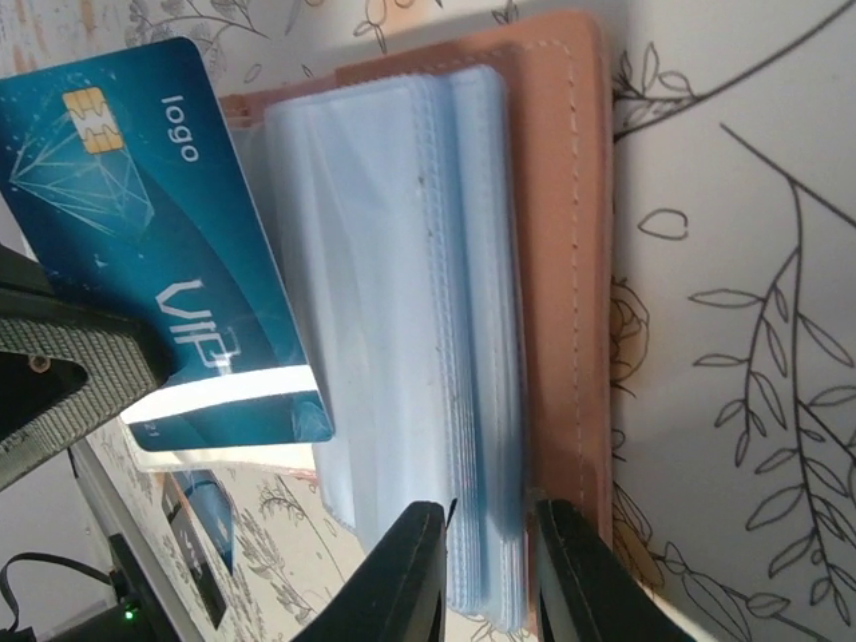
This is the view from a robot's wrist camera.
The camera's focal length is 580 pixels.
Prompt: If a pan meant to centre the leather went the wrong way, which edge of the view would the leather drift toward, right or left?
Response: Right

Prompt: Would pulling the leather to the right bring it closer to the centre of the photo?
Response: No

Prompt: If the next step is grabbing the blue VIP credit card near (146, 256), which way, left or right in the camera image, should the gripper head?
Response: Left

Prompt: If a portrait-mode effect kept the foreground crisp and blurred the background, which of the leather or the blue VIP credit card near (146, 256) would end up blurrier?
Response: The blue VIP credit card

Prompt: If the arm drove the camera straight at either of the leather or the blue VIP credit card near (146, 256) at the same speed, which would leave more time to stop before impact?
Response: The blue VIP credit card

